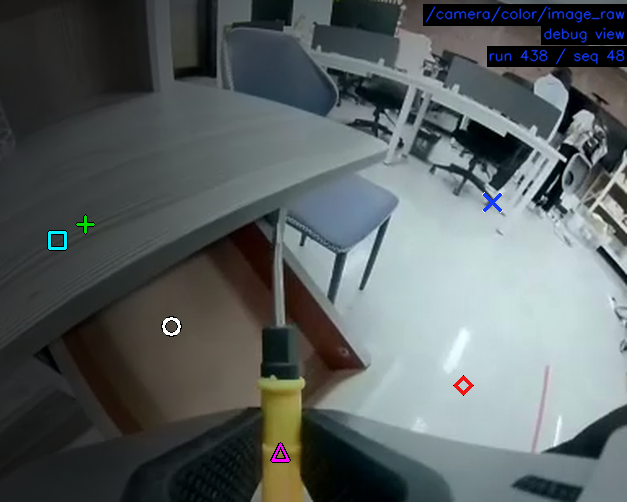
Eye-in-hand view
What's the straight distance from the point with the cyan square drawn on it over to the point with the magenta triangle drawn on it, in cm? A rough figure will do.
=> 14 centimeters
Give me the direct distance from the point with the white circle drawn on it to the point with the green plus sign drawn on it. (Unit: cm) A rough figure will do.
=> 14 centimeters
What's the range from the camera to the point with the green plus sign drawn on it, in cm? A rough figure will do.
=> 9 centimeters
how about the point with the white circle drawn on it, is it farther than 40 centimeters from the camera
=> No
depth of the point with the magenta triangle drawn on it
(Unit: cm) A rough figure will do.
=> 8 centimeters
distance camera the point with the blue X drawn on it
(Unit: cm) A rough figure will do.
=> 228 centimeters
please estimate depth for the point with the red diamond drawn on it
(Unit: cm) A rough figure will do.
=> 87 centimeters
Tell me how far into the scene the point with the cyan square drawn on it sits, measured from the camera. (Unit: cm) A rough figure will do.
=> 8 centimeters
